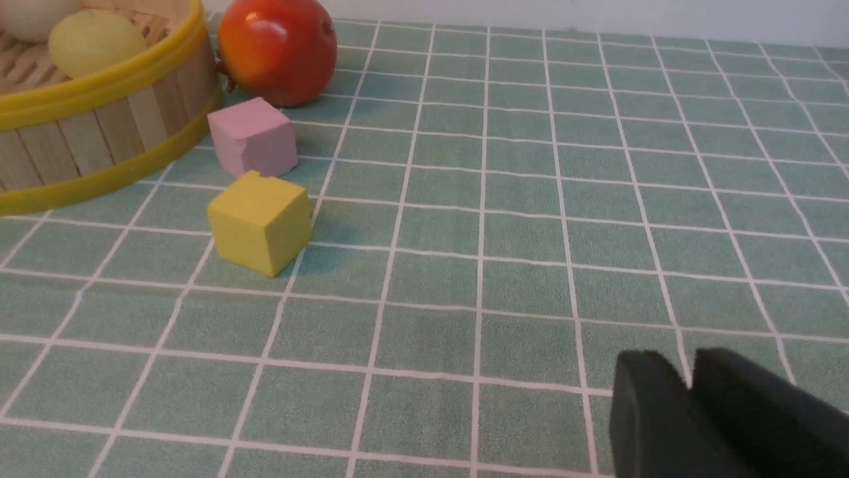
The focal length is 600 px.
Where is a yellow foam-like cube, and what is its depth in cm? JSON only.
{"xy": [257, 213], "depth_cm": 29.1}
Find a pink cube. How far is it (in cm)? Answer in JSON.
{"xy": [252, 130], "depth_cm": 34.3}
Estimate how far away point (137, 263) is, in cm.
31.2
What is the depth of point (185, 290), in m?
0.300
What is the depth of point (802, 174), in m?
0.396
